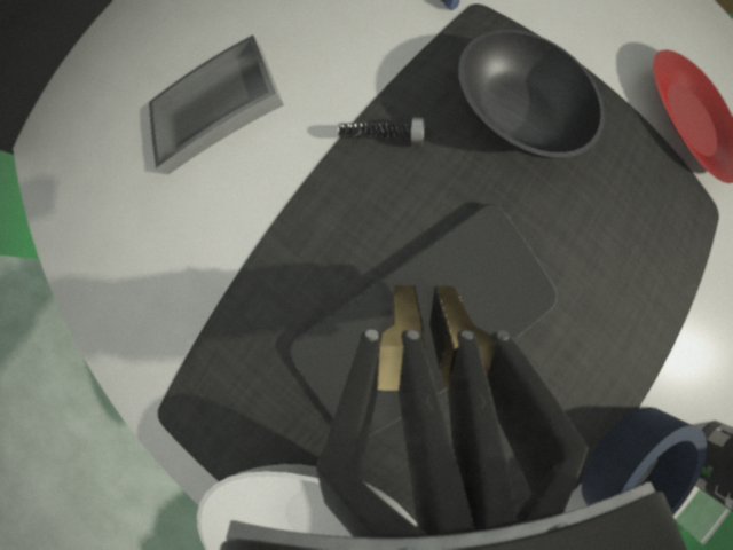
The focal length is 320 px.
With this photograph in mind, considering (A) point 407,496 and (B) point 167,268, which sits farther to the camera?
(B) point 167,268

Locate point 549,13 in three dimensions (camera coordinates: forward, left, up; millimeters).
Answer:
(185, -166, 238)

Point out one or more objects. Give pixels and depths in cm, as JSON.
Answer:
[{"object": "plate", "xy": [686, 118], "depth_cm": 16.0}, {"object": "phone", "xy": [454, 258], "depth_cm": 17.9}, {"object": "tray", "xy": [211, 103], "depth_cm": 21.2}, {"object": "bowl", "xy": [530, 94], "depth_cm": 18.1}]

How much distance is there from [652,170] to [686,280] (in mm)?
93

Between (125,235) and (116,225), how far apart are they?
0.019 metres

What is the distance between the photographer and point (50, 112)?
260 mm

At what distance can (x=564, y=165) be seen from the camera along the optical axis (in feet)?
0.591

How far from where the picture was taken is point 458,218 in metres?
0.187

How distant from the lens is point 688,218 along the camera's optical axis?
0.163 meters

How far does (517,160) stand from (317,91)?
0.149 meters

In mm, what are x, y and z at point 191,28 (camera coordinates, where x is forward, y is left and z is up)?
(227, 184, 260)

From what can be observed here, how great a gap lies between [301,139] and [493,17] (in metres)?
0.194

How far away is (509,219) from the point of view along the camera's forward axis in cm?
17.6

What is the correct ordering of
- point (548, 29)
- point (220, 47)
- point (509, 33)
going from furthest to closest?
point (220, 47), point (548, 29), point (509, 33)

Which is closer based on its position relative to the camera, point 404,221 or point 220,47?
point 404,221

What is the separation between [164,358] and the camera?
209 millimetres

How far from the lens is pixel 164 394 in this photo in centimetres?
20.8

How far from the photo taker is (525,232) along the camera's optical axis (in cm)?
18.2
